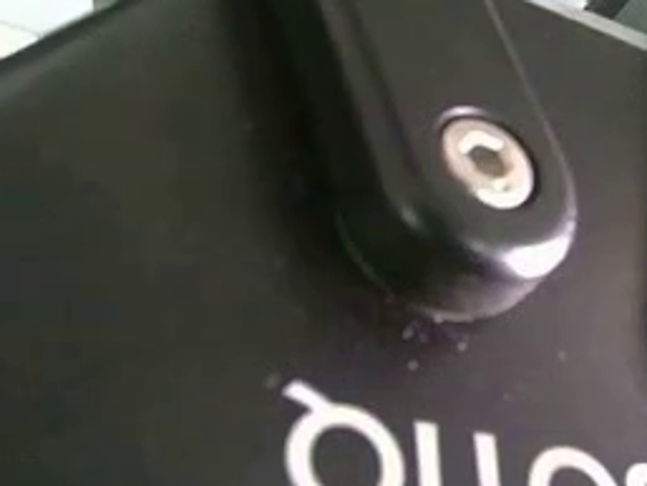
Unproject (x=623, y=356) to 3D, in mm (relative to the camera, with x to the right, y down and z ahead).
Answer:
(27, 10, 88)

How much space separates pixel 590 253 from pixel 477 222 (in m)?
0.020

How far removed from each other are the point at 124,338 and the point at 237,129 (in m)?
0.023

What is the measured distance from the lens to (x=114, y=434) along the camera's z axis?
69 mm

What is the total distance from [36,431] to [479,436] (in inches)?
1.29

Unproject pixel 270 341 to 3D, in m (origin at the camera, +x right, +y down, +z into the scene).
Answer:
(-0.004, 0.007, 0.077)

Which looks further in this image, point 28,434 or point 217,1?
point 217,1

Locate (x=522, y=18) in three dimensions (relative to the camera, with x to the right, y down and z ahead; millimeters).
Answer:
(22, -25, 110)

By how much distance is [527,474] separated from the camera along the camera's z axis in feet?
0.254

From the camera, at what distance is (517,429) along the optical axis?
80 mm

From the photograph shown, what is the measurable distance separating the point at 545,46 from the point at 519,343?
4.0 cm

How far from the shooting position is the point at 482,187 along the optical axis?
0.082 meters

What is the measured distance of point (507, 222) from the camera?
8.0cm

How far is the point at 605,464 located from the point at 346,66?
1.56 inches

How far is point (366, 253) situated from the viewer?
0.268 feet

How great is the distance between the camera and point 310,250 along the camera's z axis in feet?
0.271

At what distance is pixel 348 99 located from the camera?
8.4cm

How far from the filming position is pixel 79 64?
0.280 ft
